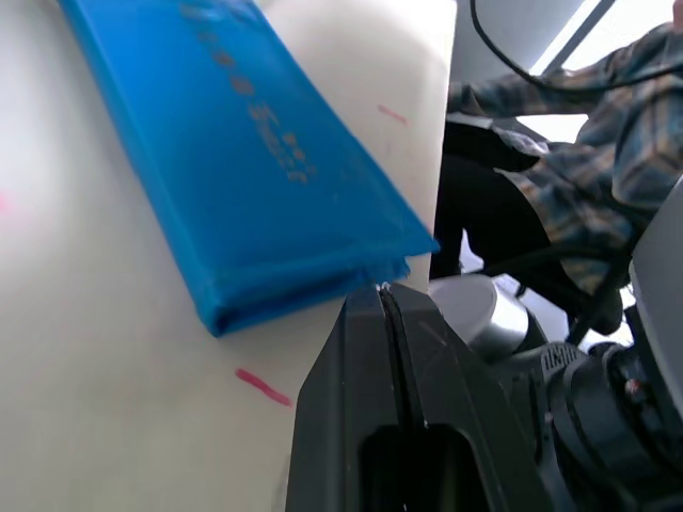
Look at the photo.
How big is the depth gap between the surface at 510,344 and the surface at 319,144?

17.6 cm

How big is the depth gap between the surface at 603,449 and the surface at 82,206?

7.6 cm

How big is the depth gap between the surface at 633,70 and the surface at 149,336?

68.1 cm

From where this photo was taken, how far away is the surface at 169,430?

9.4 cm

